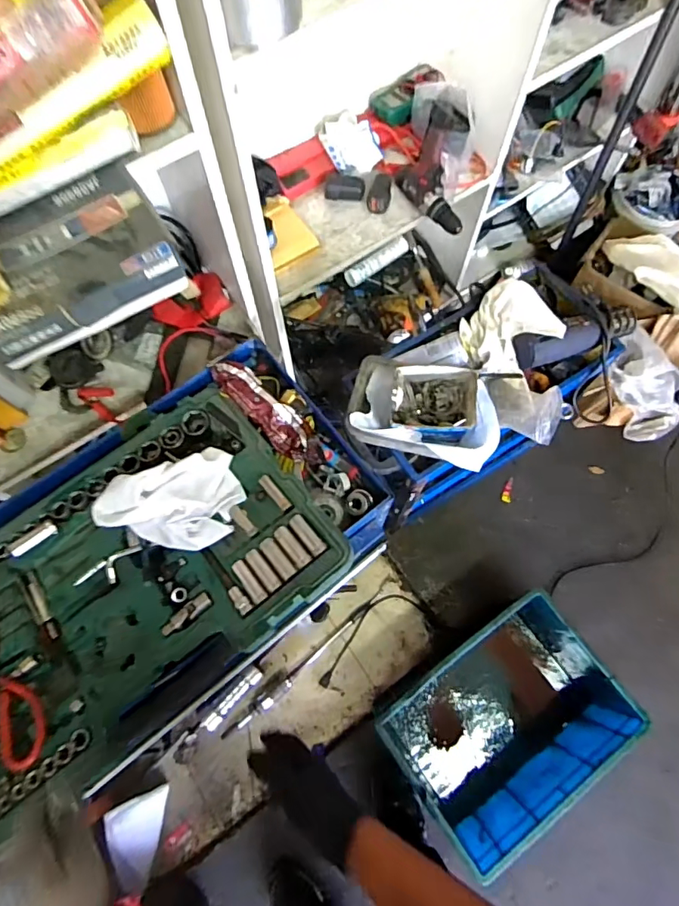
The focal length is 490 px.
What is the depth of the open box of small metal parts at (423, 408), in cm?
87.0
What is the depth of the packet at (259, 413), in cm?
78.5
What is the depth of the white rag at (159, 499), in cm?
67.2
